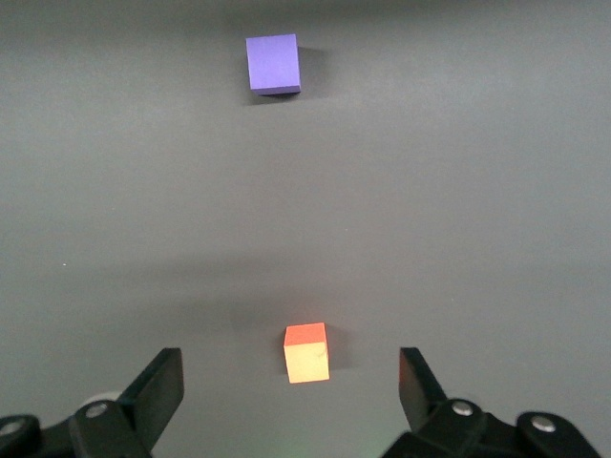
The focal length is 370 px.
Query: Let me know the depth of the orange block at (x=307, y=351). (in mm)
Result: about 531 mm
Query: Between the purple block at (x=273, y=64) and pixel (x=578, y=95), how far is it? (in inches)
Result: about 16.5 in
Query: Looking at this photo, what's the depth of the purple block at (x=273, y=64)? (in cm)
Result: about 44.8 cm
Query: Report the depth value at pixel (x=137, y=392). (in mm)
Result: about 118 mm
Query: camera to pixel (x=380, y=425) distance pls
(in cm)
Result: about 62.2 cm
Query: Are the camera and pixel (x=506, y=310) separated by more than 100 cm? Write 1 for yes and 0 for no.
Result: 0
